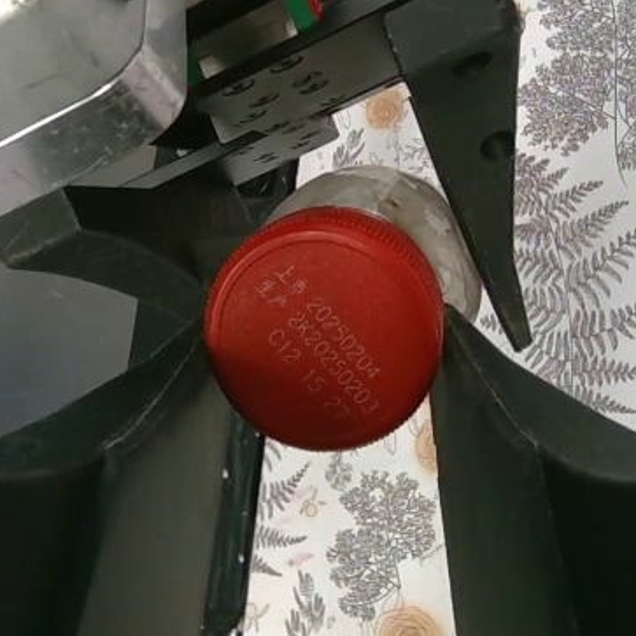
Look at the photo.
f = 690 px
Input: Set the gripper width for the red cap @ (325, 318): how wide is it?
A. 76 millimetres
B. 21 millimetres
C. 11 millimetres
D. 40 millimetres
Output: D
Input: How far does the camera sit from the red cap @ (325, 318)?
A. 115 millimetres
B. 76 millimetres
Output: A
